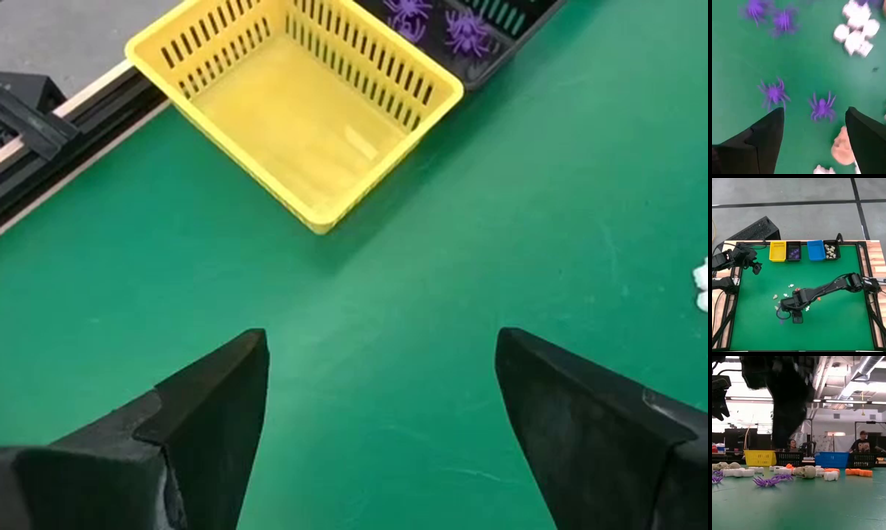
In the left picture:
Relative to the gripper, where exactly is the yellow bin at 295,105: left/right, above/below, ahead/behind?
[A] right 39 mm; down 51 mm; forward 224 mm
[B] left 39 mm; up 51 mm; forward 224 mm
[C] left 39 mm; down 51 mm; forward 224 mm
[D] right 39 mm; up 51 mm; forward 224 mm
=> B
